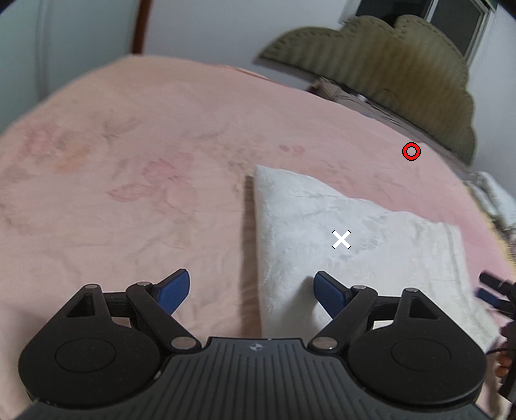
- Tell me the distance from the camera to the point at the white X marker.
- ~19.9 cm
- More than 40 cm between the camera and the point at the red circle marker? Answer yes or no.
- Yes
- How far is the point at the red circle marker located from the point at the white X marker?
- ~66.6 cm
